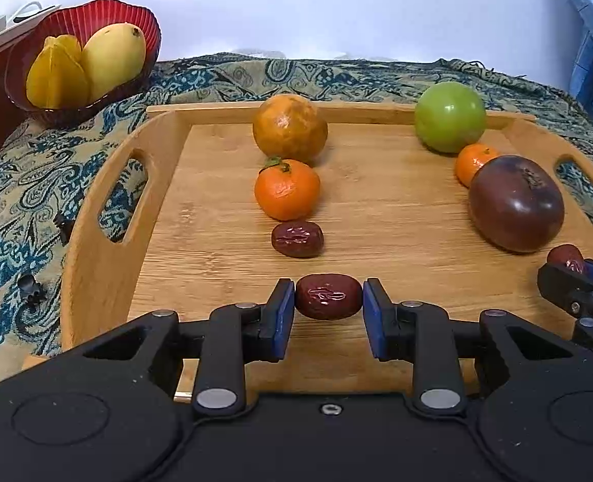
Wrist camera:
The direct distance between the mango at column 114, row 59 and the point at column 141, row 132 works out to 16.5 centimeters.
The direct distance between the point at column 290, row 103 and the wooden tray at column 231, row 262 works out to 11.6 centimeters.
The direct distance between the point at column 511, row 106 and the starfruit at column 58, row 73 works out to 53.1 centimeters.
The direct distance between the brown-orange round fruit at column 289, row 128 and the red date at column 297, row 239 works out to 8.4 centimeters.
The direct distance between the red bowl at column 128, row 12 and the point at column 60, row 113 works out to 19.3 centimeters.
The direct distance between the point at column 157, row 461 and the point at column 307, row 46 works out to 64.7 centimeters.
